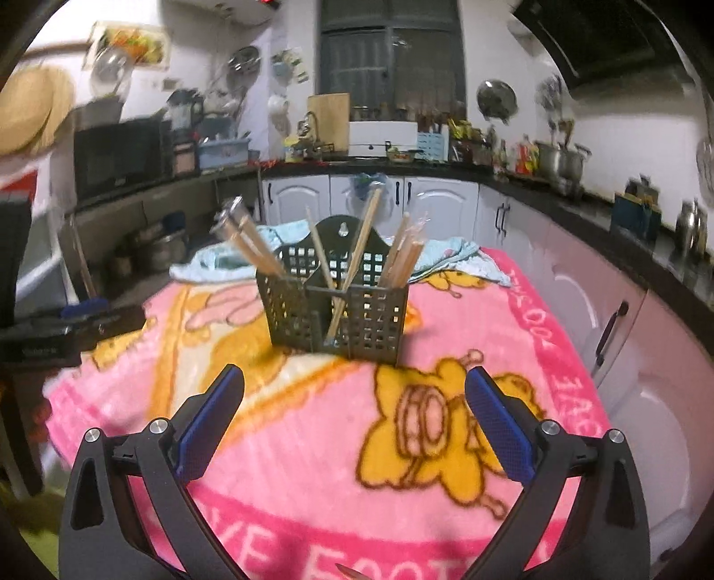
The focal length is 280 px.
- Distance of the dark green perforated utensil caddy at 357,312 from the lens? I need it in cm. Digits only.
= 30.7
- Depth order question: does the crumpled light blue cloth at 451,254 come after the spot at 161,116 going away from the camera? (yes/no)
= no
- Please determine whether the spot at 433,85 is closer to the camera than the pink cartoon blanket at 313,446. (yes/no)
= no
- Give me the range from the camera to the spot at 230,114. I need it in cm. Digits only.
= 131.0
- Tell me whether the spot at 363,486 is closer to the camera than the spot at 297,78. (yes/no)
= yes
